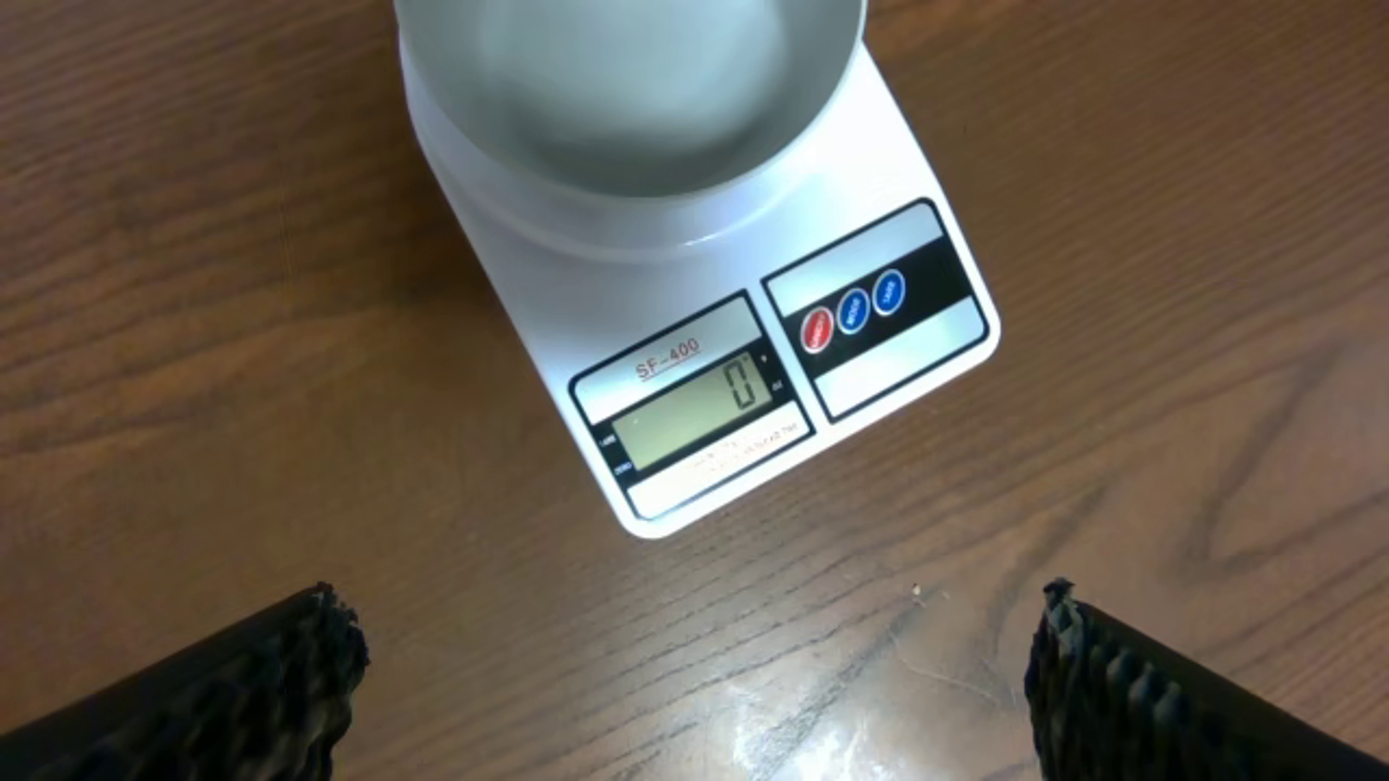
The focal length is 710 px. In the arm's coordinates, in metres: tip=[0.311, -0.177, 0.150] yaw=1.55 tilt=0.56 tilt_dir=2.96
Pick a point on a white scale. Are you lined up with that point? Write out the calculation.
White scale: pixel (745, 315)
Where the gripper would land: (656, 530)
Gap right in the image: about 0.029 m
Gap up in the image: about 0.072 m
Image right, in the arm's axes = (cos(yaw), sin(yaw)) = (cos(1.55), sin(1.55)) = (0.021, 1.000)
Image up, in the arm's axes = (-sin(yaw), cos(yaw)) = (-1.000, 0.021)
Move = gap right * image right + gap up * image up = 0.029 * (0.021, 1.000) + 0.072 * (-1.000, 0.021) = (-0.071, 0.031) m
Target = tip + move = (0.311, -0.177) + (-0.071, 0.031) = (0.240, -0.146) m
Distance to move = sqrt((-0.071)^2 + 0.031^2) = 0.077 m
Lined up (within 0.02 m)? 0.077 >= 0.02, so no
